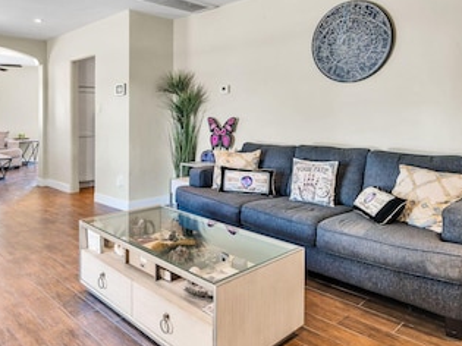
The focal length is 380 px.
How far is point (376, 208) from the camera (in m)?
2.673
